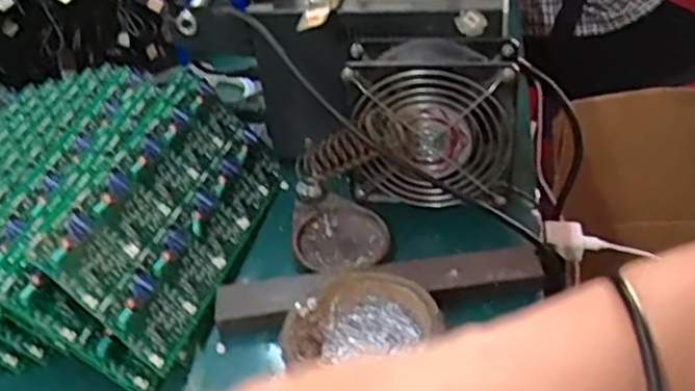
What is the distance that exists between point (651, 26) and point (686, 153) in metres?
0.196

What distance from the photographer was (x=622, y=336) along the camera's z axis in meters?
0.251

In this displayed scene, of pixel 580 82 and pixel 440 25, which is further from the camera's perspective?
pixel 580 82

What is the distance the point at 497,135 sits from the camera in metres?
0.495

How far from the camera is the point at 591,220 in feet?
3.700

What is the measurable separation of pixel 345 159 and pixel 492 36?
0.130m

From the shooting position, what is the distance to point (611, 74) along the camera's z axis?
105.9 centimetres

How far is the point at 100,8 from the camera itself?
0.629 metres

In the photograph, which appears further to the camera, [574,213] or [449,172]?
[574,213]

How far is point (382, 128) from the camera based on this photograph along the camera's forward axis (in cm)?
50.0

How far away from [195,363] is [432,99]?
0.229 m

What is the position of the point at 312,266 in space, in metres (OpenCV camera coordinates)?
(-0.024, 0.049, 0.491)

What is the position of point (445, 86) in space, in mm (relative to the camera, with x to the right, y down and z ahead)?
(65, -72, 474)

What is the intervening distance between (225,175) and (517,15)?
626 millimetres

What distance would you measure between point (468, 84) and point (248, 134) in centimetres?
18.5

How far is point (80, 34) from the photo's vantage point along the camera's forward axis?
0.611m

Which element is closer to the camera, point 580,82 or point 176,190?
point 176,190

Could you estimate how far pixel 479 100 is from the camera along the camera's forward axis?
47.5cm

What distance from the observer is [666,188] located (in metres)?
1.076

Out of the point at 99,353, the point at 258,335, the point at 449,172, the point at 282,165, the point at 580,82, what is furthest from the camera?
the point at 580,82

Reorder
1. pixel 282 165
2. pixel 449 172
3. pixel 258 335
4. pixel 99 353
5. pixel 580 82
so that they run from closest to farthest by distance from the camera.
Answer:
pixel 99 353, pixel 258 335, pixel 449 172, pixel 282 165, pixel 580 82

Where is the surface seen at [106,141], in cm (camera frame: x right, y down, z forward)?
(-16.6, -3.7, 49.4)

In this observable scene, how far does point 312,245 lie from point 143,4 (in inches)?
11.09
